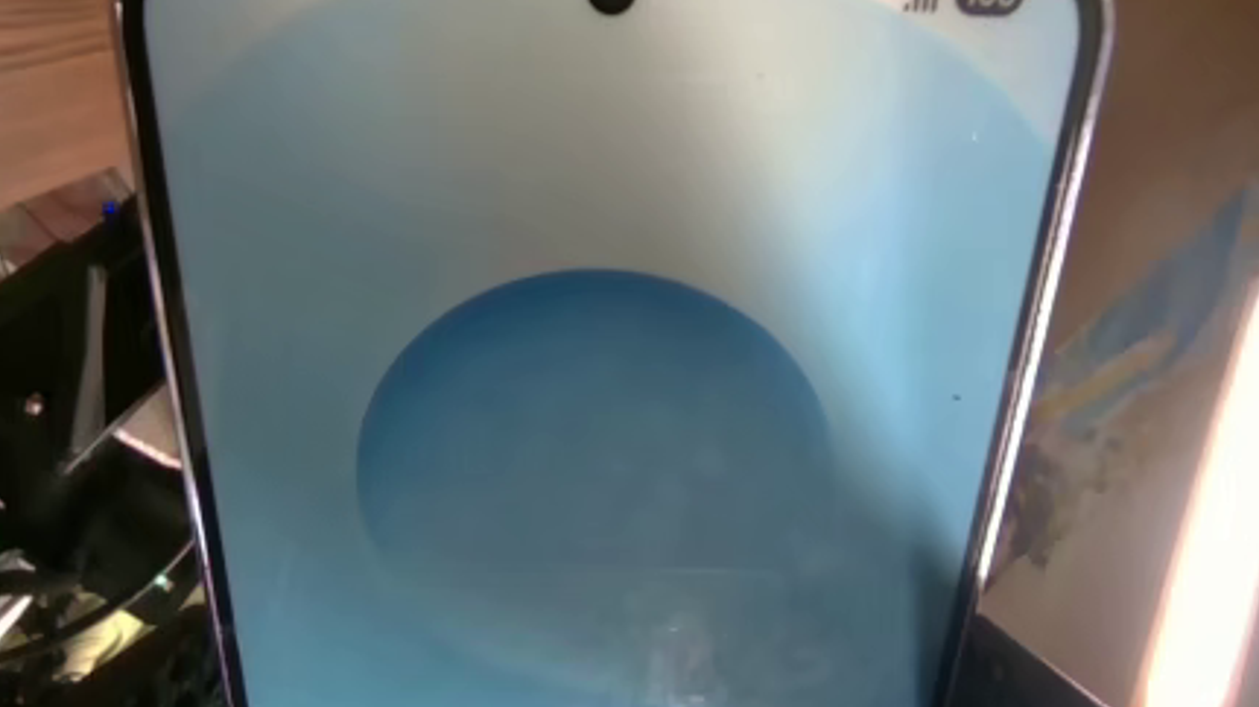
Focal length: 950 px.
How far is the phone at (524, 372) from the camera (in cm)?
7.8
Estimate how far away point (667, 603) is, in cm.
8.7
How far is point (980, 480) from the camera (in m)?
0.080
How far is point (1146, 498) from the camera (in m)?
2.185
